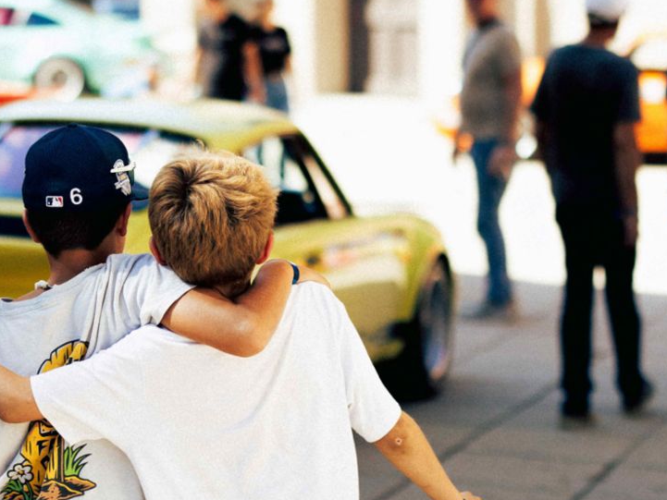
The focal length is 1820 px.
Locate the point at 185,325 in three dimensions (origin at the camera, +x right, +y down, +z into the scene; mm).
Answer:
(-247, 126, 3033)

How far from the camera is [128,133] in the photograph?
7453 millimetres

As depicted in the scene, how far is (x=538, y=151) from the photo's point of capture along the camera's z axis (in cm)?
866

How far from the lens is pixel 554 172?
26.9 feet

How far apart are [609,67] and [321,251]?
1.52 metres

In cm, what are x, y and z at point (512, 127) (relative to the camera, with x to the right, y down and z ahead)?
(103, -71, 1055)

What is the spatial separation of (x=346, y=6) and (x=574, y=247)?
17.0 metres

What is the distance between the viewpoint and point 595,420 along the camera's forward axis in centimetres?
826

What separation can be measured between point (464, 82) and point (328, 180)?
249 cm

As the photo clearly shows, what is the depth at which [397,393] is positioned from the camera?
8524 millimetres

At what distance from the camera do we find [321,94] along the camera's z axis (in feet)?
80.5

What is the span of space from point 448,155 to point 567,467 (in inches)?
513

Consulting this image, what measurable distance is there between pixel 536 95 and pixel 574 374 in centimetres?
132

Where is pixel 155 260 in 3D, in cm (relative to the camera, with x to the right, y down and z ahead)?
(-31, 2, 317)

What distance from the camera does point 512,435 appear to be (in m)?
7.95

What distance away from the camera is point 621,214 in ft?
26.4

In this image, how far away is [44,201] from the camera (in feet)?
10.3
